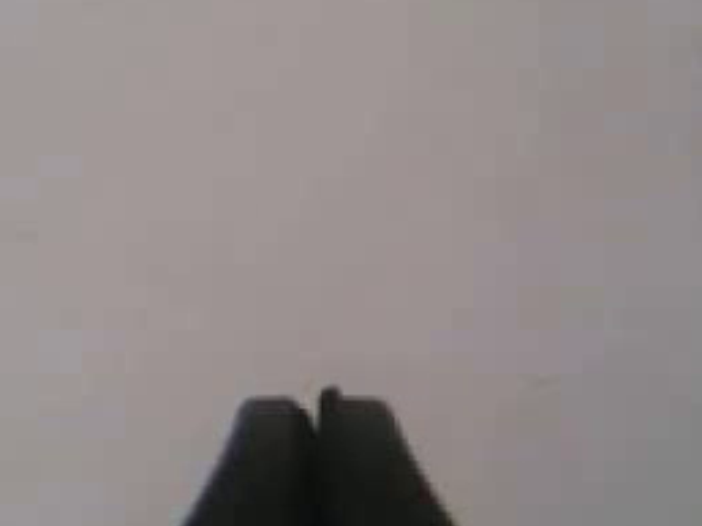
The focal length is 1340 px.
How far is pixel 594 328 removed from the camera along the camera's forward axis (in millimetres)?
256

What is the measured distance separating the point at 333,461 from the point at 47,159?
195mm

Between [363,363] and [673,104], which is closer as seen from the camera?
[363,363]

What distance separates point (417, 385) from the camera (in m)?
0.250

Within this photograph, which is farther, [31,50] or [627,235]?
[31,50]

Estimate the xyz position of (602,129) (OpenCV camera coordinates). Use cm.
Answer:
(5.3, -2.8, 28.5)

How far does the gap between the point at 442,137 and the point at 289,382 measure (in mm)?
67

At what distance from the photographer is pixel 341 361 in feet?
0.832

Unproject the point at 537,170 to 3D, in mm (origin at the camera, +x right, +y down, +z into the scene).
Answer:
(39, -19, 279)

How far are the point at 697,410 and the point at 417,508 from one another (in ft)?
0.522

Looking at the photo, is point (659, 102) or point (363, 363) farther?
point (659, 102)

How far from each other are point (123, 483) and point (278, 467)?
14.4 cm

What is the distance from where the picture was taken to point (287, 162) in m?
0.282

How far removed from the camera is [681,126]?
0.285m

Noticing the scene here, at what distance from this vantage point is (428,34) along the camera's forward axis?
11.93 inches

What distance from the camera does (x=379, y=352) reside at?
0.835 ft

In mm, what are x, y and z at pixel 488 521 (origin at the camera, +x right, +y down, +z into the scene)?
(23, 44, 235)

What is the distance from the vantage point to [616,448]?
24.2 centimetres

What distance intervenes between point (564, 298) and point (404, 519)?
0.169 m

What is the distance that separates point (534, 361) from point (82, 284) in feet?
0.292

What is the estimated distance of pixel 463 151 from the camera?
28.2 centimetres
